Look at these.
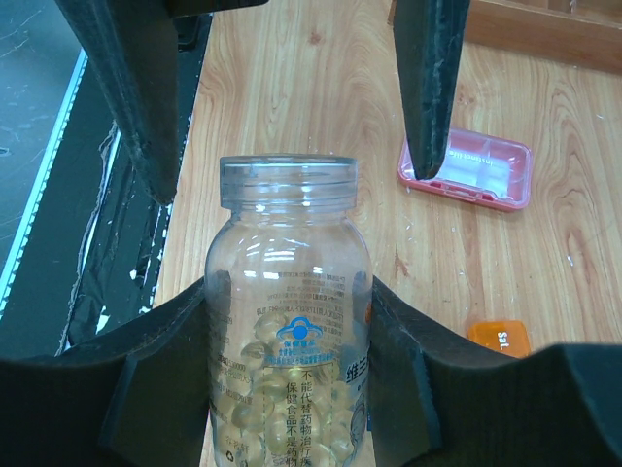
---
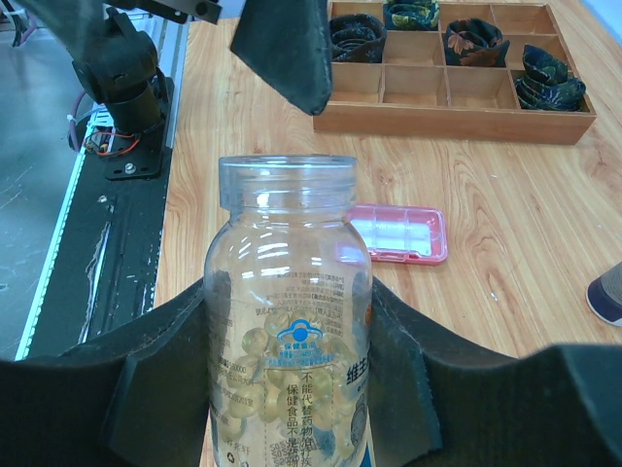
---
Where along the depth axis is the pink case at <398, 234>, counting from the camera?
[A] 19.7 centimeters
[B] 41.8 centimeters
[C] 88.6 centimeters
[B]
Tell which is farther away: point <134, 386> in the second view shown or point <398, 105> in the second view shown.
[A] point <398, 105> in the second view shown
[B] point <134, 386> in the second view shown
[A]
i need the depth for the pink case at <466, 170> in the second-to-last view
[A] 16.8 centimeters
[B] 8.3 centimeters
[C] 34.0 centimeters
[C]
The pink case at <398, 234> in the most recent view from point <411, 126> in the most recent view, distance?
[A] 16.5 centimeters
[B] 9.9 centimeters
[A]
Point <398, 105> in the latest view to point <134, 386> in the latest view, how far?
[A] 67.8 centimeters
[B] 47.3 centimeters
[B]
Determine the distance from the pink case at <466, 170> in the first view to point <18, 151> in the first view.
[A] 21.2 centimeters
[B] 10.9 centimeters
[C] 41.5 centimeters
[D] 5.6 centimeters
[C]
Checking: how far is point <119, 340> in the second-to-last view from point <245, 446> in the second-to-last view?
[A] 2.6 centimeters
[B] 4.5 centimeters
[B]
